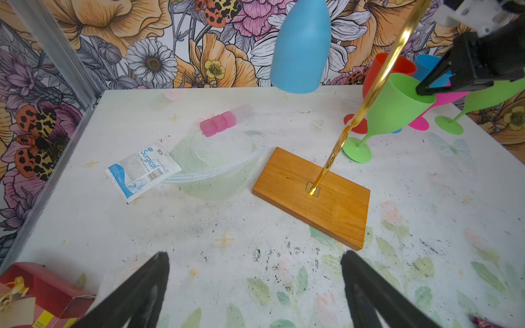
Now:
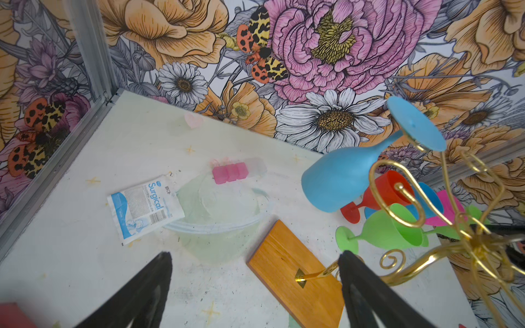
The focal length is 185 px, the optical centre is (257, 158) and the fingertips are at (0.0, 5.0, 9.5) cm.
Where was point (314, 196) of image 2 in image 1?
[286, 85]
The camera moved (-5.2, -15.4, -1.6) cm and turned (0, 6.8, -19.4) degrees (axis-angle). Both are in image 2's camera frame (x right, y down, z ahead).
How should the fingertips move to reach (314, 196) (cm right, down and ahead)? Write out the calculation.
Same point in image 1: (286, 85)
Lens distortion: small
Corrected for the turn = (286, 85) rotated by (0, -6.8, 19.4) degrees = (286, 96)
Shift in y = 96 − 196 = -100 px
Pixels from centre = 96 − 158 = -62 px
Depth = (focal length × move down − pixels from centre × move ahead) ÷ shift = (185 × (-15.4) − (-62) × (-1.6)) ÷ (-100) = (-2849 − 99.2) ÷ (-100) = -2948.2 ÷ (-100) = 29.5 cm
Right of the camera ≈ 9.2 cm
Down from the camera ≈ 5.6 cm
From the fingertips = (right, down, depth) − fingertips = (9.2, 5.6, 29.5) − (0.0, 5.0, 9.5) = (9.2, 0.6, 20.0) cm
Between the fingers? no
